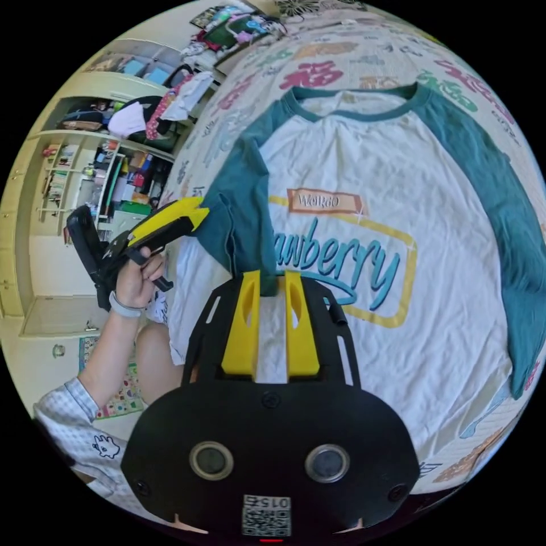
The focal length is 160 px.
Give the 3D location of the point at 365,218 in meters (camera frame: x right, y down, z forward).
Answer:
(0.094, -0.060, 0.144)

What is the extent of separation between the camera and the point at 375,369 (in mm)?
134

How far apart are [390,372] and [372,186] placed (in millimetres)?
198

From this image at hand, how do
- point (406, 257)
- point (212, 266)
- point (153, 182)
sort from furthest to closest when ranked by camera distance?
point (153, 182) → point (212, 266) → point (406, 257)

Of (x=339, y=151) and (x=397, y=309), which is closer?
(x=397, y=309)

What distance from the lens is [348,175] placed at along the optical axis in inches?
5.94

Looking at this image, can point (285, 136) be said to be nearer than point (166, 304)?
Yes

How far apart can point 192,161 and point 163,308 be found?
484mm

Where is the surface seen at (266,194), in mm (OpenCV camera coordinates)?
(-11, -121, 216)

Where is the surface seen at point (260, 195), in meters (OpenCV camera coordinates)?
(-0.020, -0.119, 0.215)

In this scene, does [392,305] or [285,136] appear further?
[285,136]

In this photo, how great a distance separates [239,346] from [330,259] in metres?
0.134

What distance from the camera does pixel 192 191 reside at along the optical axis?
1.197 feet

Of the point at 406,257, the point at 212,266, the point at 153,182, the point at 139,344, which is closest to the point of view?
the point at 406,257

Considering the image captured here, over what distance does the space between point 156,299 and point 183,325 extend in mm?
167

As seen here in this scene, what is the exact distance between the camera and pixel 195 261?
12.70 inches

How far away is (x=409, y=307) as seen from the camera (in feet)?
0.390

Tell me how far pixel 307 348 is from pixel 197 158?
561 millimetres

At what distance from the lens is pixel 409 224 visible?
118 millimetres

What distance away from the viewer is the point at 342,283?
0.159 metres

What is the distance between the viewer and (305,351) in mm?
66

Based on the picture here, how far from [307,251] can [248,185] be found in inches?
6.05

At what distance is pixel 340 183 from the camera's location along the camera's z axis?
0.157 metres
